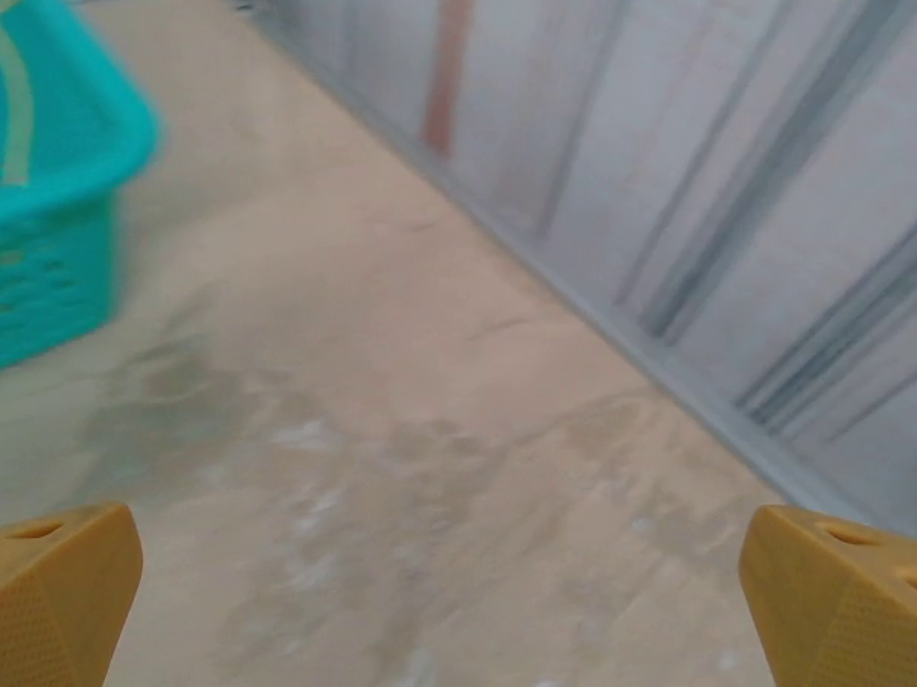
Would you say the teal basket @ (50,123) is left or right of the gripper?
Left.
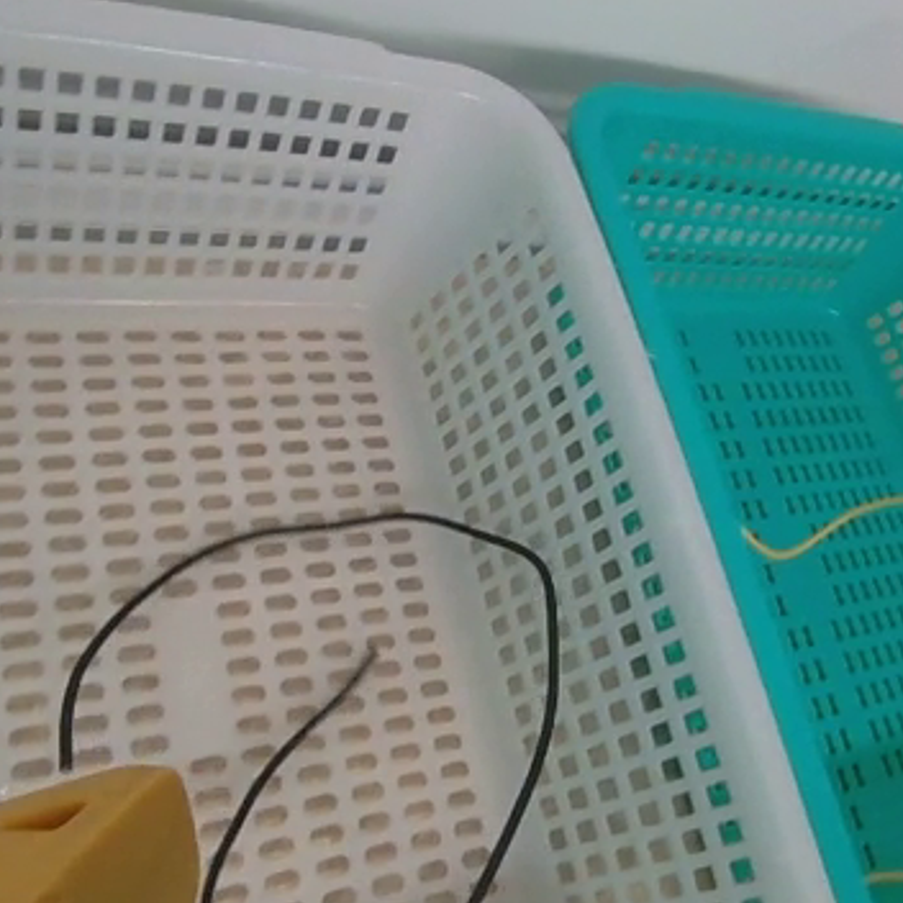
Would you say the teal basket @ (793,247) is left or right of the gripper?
Right.
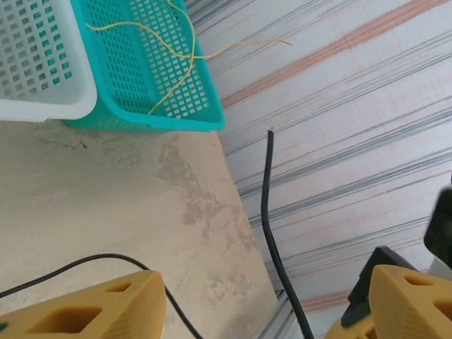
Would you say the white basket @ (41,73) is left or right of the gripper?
Left.
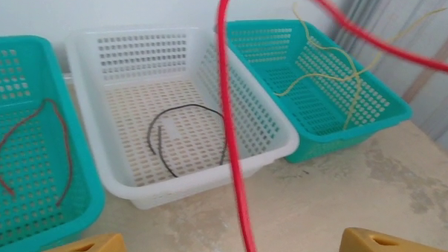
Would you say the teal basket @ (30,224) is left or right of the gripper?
Left.
